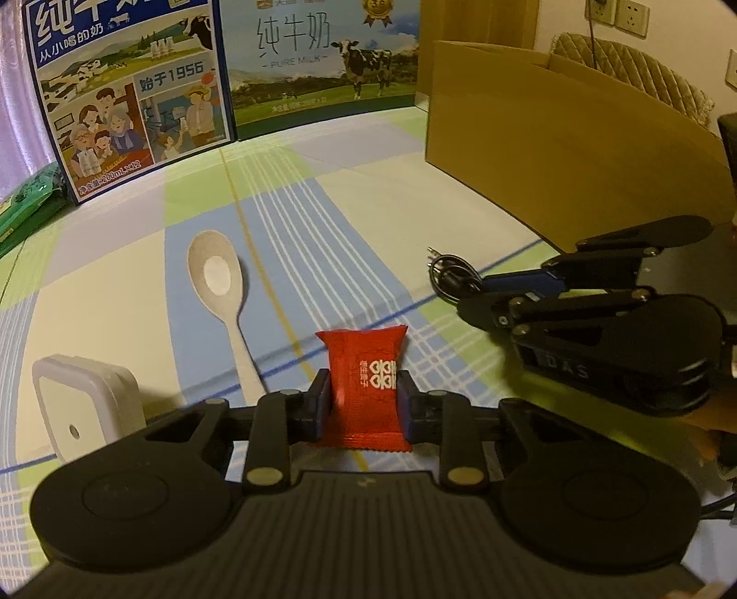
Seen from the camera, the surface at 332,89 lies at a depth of 39 cm.
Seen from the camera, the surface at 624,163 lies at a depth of 16 cm.
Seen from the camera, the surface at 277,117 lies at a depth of 39 cm.
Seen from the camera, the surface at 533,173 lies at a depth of 23 cm.
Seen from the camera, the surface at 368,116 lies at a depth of 43 cm.
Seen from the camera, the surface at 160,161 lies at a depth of 34 cm.
